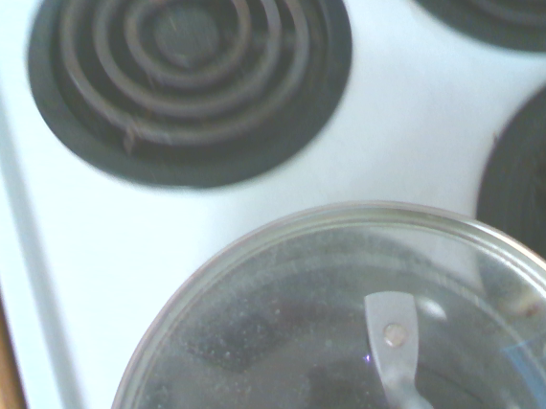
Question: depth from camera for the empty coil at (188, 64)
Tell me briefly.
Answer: It's 33.1 centimeters away.

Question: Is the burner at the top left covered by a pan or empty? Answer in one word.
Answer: Empty

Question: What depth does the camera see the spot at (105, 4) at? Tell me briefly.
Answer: About 33.5 centimeters.

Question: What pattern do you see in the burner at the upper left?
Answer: Concentric rings

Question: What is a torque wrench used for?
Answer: Tightening bolts to a set torque

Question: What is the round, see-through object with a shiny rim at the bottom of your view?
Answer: A glass lid

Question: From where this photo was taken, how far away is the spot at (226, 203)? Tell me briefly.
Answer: Roughly 32.0 centimeters.

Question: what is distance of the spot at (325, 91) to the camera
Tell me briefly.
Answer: The depth is 33.5 centimeters.

